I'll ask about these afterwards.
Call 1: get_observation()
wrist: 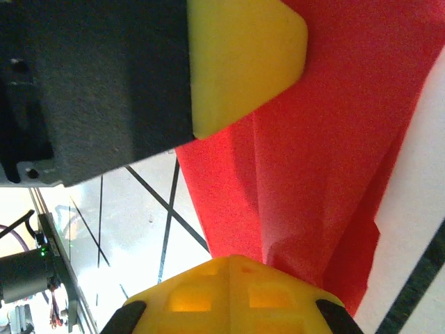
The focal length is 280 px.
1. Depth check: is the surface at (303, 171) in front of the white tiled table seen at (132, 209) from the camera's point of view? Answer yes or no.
yes
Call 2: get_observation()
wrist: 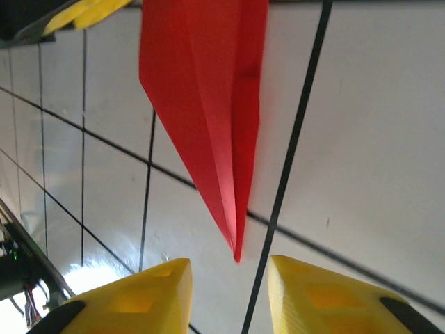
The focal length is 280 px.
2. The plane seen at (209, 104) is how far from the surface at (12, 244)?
18.1 inches
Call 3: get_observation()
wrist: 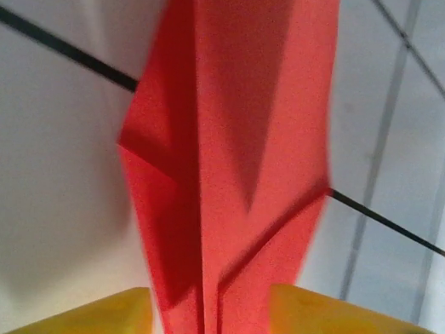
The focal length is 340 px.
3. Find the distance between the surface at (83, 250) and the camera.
3.5 inches
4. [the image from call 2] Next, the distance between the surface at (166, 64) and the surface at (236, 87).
2.3 inches
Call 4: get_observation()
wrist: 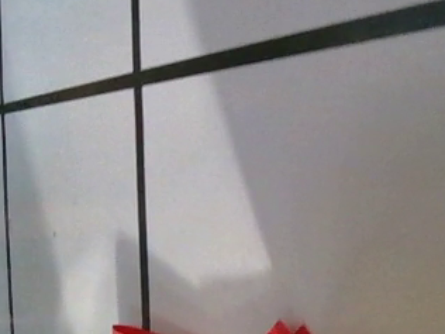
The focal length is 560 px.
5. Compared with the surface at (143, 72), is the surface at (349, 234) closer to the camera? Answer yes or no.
yes
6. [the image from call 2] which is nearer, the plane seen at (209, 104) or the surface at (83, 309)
the surface at (83, 309)
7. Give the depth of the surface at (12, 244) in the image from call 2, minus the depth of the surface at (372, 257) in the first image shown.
14.4 inches
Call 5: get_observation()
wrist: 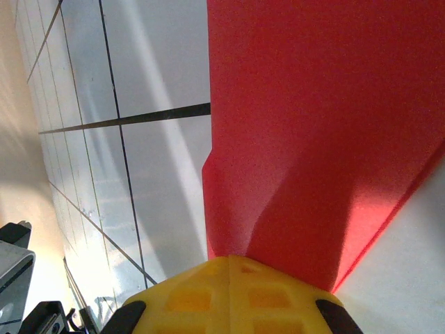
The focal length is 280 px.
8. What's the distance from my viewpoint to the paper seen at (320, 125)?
2.3 inches
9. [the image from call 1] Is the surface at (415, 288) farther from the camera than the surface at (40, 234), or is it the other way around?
the surface at (40, 234)
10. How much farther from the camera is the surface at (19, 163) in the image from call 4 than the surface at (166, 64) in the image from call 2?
1.6 inches
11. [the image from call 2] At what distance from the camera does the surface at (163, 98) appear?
6.8 inches
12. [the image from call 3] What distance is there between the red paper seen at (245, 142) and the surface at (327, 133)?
2.2 inches
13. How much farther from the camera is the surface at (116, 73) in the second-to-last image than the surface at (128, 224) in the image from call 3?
2.1 inches
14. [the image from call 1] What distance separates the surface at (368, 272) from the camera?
2.8 inches
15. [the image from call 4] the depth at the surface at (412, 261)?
3.2 inches
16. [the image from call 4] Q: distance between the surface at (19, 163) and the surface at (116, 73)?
3.1 inches
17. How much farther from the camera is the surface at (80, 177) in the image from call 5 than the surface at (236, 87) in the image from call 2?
6.3 inches
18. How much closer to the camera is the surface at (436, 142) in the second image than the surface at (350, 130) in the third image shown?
3.0 inches
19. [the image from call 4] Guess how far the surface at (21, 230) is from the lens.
8.2 inches
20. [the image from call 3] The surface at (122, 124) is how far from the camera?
3.7 inches
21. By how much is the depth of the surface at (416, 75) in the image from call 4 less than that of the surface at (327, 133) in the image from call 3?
3.0 inches
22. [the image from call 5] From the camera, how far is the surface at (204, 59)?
3.5 inches
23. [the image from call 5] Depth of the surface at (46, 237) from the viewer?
25.3 inches
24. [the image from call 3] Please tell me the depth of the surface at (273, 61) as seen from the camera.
4.9 inches
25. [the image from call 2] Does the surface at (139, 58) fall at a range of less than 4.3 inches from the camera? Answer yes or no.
no
